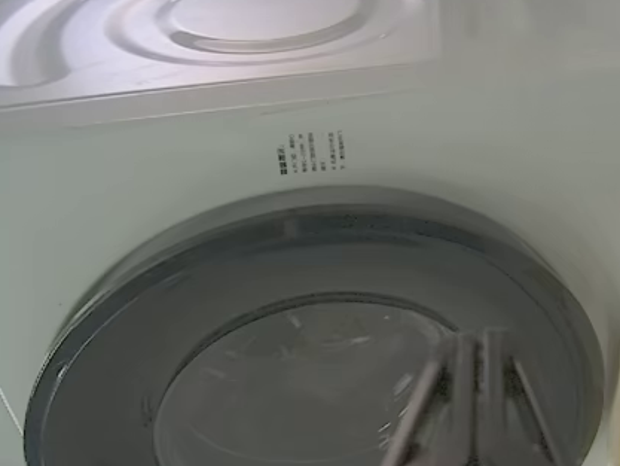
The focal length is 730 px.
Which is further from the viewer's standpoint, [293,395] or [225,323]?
[293,395]

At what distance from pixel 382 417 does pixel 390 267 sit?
21.7 centimetres

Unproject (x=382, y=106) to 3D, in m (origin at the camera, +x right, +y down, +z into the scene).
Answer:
(0.051, -0.088, 0.518)

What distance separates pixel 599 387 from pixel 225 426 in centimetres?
34.0

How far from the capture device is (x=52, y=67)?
577mm

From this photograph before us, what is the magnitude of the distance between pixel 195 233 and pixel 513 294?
0.783 feet

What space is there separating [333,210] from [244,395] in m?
0.23

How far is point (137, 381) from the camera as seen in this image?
0.61 meters

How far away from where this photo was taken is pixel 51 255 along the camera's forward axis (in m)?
0.56

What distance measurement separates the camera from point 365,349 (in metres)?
0.65

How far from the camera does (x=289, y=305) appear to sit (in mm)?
582

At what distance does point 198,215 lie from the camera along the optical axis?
0.55m

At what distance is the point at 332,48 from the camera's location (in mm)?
586

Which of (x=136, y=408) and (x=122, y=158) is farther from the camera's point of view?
(x=136, y=408)

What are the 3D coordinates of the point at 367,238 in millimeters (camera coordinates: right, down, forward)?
(40, 5, 521)

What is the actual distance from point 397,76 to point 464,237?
125mm

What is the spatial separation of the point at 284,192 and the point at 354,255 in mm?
68

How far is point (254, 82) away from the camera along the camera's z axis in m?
0.54

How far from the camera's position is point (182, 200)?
0.55 m

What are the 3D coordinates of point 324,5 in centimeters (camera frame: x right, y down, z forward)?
(1.5, -20.7, 69.0)
